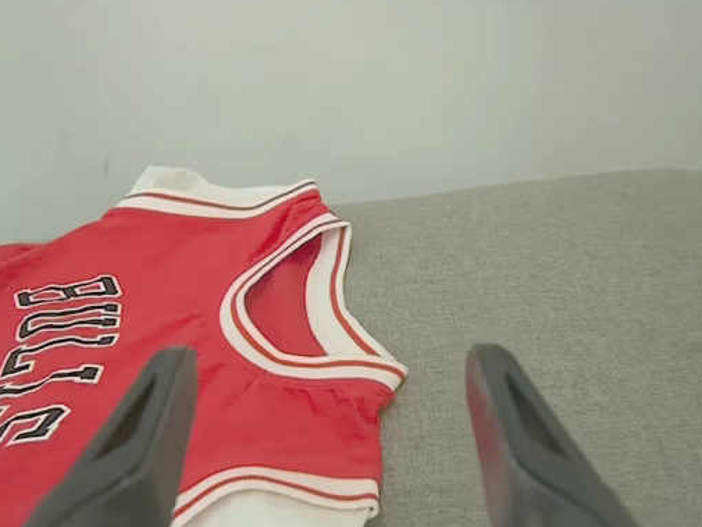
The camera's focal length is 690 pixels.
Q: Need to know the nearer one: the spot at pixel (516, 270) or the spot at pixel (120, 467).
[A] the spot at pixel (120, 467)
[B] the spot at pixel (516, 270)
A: A
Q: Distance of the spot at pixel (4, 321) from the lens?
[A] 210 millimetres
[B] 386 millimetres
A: B
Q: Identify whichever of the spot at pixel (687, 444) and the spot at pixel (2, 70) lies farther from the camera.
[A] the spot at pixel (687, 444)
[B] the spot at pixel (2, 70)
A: B
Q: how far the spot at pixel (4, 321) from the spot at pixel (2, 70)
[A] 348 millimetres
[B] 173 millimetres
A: A
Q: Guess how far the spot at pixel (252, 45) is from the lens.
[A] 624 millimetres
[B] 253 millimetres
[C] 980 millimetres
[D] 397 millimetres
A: A
